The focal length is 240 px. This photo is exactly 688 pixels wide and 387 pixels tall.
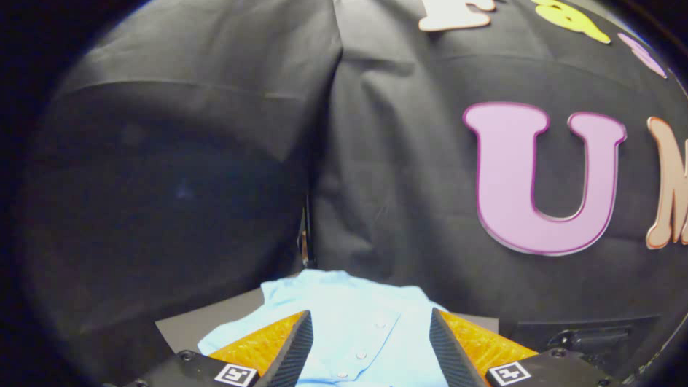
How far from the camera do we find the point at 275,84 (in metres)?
0.366

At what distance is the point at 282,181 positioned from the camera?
1.361 ft

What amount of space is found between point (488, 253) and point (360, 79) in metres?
0.472

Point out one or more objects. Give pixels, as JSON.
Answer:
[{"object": "light blue polo shirt", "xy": [357, 348]}]

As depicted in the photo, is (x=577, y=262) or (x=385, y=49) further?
(x=385, y=49)

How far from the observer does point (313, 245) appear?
19.66 inches

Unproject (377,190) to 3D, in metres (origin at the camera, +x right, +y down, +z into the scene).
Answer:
(0.064, -0.007, 0.455)

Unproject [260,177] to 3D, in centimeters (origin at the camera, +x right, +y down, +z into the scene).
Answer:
(-13.6, -3.2, 37.3)

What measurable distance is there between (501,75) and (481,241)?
14.45 inches

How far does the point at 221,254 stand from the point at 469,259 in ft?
1.397

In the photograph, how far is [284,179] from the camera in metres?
0.418

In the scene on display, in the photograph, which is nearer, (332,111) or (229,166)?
(229,166)

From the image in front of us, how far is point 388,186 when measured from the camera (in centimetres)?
44.6

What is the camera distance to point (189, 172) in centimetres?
27.7

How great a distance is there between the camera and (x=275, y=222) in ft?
1.342

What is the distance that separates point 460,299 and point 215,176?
496 mm

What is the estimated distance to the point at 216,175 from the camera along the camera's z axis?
311 mm

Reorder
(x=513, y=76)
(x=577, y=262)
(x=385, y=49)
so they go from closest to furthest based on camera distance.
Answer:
(x=577, y=262), (x=513, y=76), (x=385, y=49)
